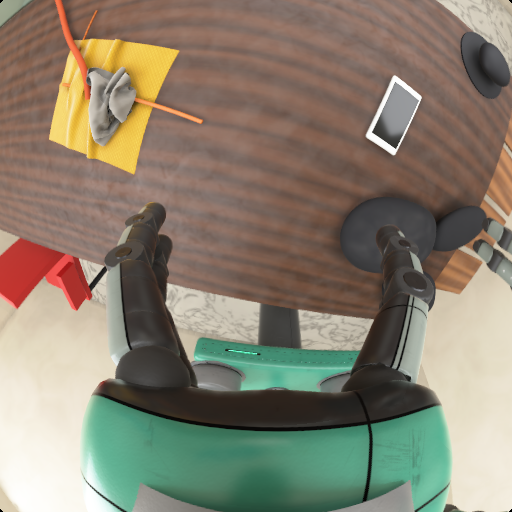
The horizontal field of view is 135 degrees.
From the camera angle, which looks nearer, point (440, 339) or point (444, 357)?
point (444, 357)

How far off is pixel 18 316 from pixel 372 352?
3.00 metres

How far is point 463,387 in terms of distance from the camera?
78.1cm

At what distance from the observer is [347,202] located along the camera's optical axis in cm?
41.5

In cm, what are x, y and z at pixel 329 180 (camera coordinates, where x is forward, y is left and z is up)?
(39.2, -14.4, 14.8)

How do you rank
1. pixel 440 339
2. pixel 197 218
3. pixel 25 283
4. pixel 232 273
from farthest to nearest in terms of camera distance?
pixel 440 339
pixel 25 283
pixel 232 273
pixel 197 218

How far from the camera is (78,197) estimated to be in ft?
1.41

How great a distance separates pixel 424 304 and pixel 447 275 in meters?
0.73

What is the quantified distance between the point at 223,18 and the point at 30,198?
76.3 cm

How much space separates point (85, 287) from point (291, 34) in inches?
60.96

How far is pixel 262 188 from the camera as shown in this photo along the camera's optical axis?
1.352 feet

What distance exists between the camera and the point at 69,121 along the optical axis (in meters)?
0.30

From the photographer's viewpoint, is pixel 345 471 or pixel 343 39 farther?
pixel 343 39

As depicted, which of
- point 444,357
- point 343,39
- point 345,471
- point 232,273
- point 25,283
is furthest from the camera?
point 444,357

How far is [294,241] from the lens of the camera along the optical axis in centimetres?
47.8

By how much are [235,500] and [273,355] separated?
2.054ft

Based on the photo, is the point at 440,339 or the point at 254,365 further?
the point at 440,339

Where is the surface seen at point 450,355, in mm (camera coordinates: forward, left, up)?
(1011, -1425, -729)

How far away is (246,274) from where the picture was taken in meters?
0.54

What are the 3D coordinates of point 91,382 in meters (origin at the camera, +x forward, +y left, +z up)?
(1.216, 1.369, -1.053)

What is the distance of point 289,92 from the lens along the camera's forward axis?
11.82 inches

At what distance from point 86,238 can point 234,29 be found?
2.105ft

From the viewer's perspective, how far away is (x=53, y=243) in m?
0.53
